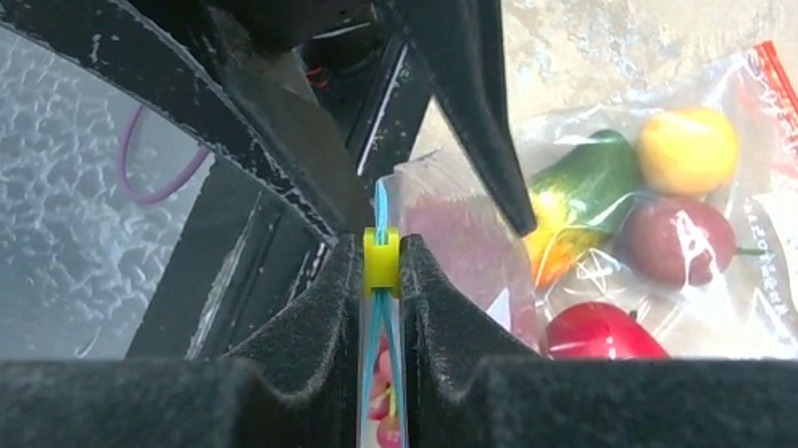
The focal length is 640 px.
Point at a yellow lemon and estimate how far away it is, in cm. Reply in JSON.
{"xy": [687, 145], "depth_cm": 40.5}
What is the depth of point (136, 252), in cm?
48.2
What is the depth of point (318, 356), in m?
0.08
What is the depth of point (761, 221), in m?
0.40
